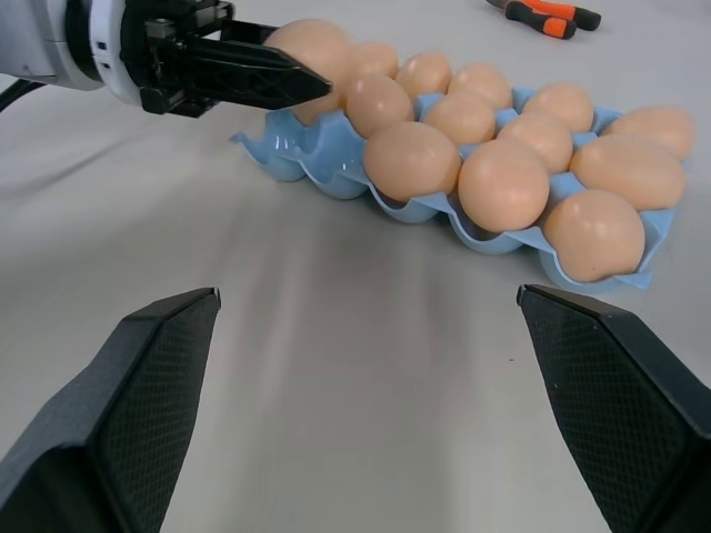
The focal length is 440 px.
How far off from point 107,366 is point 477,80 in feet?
0.918

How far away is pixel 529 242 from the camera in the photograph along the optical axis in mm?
201

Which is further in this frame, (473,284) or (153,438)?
(473,284)

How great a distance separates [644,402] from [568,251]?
0.148 meters

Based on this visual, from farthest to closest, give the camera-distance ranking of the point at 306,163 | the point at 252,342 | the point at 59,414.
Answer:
the point at 306,163 → the point at 252,342 → the point at 59,414

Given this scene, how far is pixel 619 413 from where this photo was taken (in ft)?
0.221

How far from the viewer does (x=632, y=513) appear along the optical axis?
0.064 meters

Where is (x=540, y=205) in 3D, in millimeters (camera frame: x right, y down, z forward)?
(87, -27, 200)

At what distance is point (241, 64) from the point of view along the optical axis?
0.660 ft

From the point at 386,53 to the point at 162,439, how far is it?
0.313 m

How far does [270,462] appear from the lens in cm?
15.8

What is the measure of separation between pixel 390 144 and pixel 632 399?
0.182 metres

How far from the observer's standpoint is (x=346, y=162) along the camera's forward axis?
26.9cm

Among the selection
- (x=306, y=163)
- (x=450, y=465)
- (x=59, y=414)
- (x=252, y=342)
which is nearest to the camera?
(x=59, y=414)

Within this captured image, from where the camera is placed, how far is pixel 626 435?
0.066m

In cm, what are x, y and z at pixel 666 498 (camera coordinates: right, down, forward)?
(4.3, 3.2, 5.9)

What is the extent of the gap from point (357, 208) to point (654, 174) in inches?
6.04

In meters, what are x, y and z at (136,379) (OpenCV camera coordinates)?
(-0.031, 0.017, 0.063)

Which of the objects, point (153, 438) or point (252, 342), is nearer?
point (153, 438)

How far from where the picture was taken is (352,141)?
0.892ft

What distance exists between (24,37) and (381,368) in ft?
0.770

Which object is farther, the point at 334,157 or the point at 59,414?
the point at 334,157

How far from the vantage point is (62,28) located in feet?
0.701
